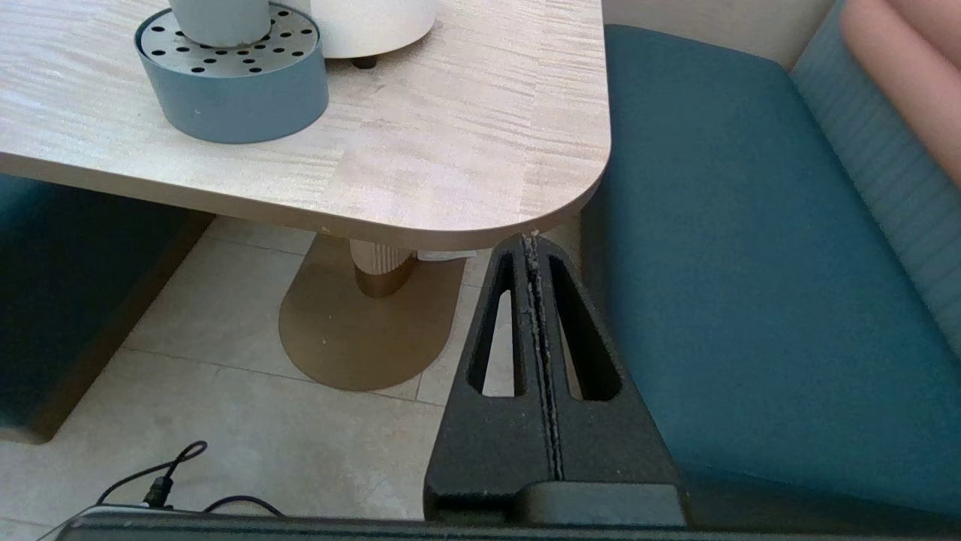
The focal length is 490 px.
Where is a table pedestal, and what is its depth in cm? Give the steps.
Position in the image: (362, 340)
Edge pixels: (282, 302), (449, 332)
Apparent size = √((449 - 282)² + (332 - 302)²) = 170 px
Physical size ≈ 38.8 cm
Depth = focal length × physical size / apparent size = 490 × 38.8 / 170 = 111.8 cm
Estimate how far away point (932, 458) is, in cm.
60.7
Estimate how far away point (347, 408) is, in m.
0.982
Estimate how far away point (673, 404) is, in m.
0.613
